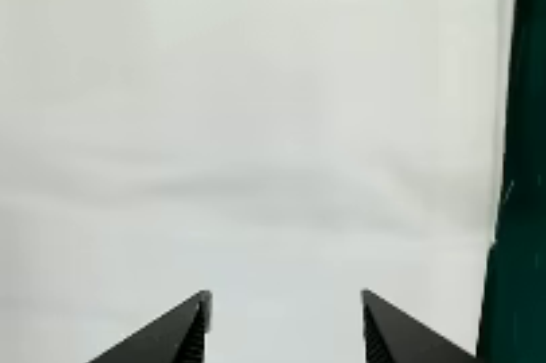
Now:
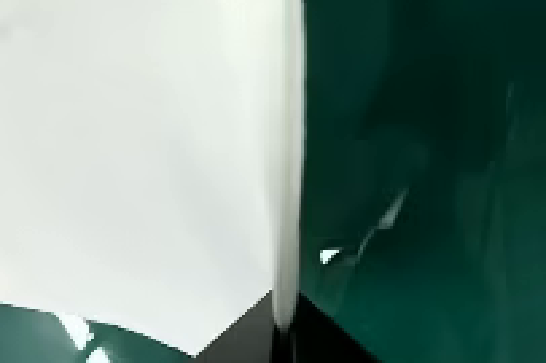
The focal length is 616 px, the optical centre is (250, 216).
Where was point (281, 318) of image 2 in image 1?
on the gripper
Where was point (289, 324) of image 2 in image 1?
on the gripper
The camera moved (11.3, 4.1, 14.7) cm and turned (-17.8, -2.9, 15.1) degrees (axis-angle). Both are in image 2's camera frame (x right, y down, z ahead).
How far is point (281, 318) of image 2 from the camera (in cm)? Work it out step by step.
Same point in image 1: it moves with the camera, so can't triangulate
Estimated depth ≈ 14.5 cm
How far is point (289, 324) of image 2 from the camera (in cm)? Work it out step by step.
Same point in image 1: it moves with the camera, so can't triangulate
Estimated depth ≈ 14.2 cm
